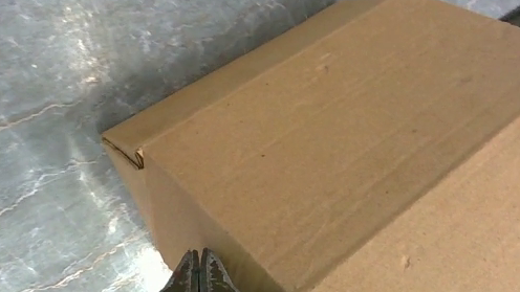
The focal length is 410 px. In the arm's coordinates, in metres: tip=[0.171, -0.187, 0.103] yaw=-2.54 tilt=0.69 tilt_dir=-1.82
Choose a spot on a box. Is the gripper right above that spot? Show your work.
Box: at (350, 162)
Spot straight below the gripper: (105, 176)
Offset right in the picture: about 0.058 m
Offset up in the picture: about 0.029 m
Picture right, in the arm's axes = (cos(yaw), sin(yaw)) = (cos(-2.54), sin(-2.54)) = (-0.824, -0.566)
Picture up, in the arm's axes = (-sin(yaw), cos(yaw)) = (0.566, -0.824)
Move = offset right * picture right + offset up * picture up = 0.058 * (-0.824, -0.566) + 0.029 * (0.566, -0.824) = (-0.031, -0.057) m
Goal = tip + move = (0.171, -0.187) + (-0.031, -0.057) = (0.140, -0.244) m
Distance to move = sqrt((-0.031)^2 + (-0.057)^2) = 0.065 m
Lined up (within 0.02 m)? 0.065 >= 0.02, so no
